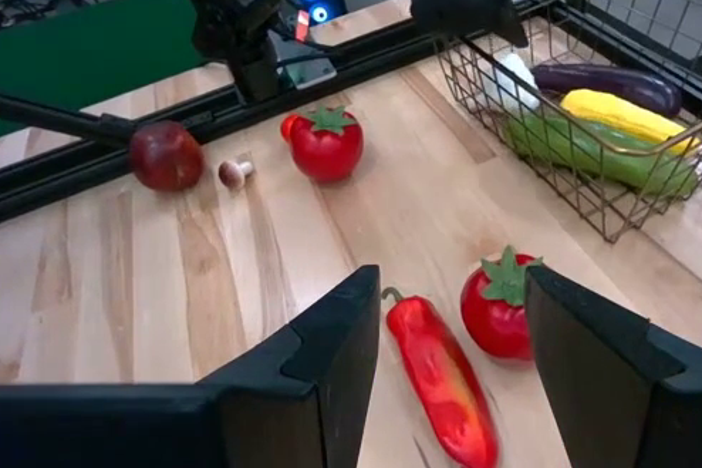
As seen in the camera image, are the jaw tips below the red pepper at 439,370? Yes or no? no
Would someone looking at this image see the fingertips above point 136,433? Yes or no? yes
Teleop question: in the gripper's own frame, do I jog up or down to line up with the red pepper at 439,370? down
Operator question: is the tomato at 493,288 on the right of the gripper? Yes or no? yes
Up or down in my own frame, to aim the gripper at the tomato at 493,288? down
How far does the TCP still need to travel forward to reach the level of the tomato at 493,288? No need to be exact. roughly 149 mm
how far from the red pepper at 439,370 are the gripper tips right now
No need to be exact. roughly 189 mm
